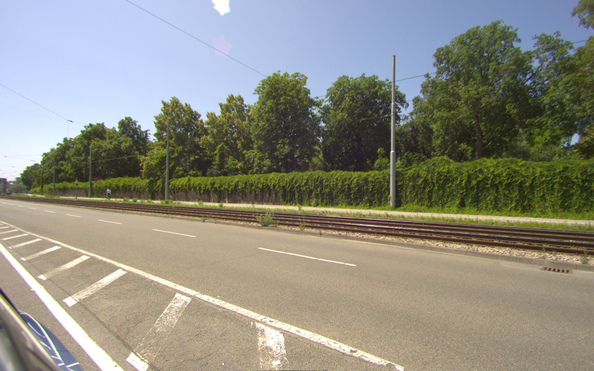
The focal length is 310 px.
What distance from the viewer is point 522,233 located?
10.7 meters

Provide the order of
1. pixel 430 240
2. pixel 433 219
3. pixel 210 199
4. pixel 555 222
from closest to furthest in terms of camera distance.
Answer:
pixel 430 240 < pixel 555 222 < pixel 433 219 < pixel 210 199

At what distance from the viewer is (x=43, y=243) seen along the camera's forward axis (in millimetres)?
8739

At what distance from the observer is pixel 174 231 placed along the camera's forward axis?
11.8 metres

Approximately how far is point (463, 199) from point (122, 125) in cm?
7344

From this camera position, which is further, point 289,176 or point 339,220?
point 289,176

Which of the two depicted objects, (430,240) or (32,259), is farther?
(430,240)

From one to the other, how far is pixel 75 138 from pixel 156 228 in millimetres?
83197

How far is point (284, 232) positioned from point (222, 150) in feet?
95.7

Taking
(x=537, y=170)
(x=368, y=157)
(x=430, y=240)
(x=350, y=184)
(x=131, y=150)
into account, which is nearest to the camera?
(x=430, y=240)

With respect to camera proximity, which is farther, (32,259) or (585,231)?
(585,231)

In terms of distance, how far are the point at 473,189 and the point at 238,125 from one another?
32594 mm

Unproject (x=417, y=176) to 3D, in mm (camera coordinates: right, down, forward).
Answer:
(8238, -530, 20348)

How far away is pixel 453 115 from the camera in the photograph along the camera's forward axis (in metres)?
23.3

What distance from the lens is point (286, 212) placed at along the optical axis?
21.3 metres

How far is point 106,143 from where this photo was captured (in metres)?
64.2

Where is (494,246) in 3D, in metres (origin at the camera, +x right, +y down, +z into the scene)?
(5.65, 1.68, 8.61)

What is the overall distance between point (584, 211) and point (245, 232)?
53.8 ft

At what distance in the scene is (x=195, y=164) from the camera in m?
44.6

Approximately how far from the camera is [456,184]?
61.7ft

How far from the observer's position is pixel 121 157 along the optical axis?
63.8 metres

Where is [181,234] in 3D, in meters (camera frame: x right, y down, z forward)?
(-3.99, 1.74, 11.07)

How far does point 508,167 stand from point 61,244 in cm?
2051
